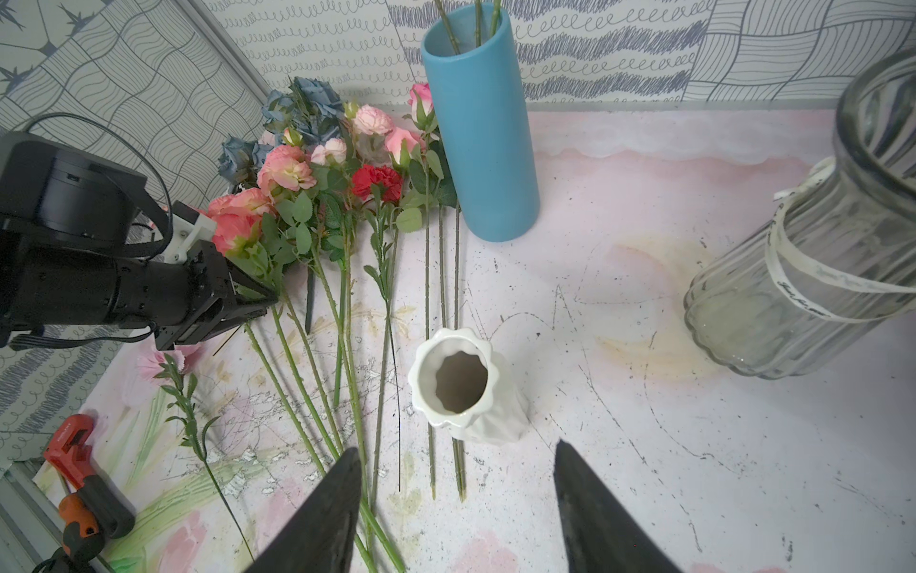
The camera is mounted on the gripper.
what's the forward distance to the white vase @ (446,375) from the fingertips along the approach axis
8.9 cm.
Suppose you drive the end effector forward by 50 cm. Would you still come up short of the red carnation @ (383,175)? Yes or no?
No.
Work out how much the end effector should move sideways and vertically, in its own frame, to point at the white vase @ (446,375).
Left by 0.6 cm; down by 4.8 cm.
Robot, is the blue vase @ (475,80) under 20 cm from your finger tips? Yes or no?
No.
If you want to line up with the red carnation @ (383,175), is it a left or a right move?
Left.
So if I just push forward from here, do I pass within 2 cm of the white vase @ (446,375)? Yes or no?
No.
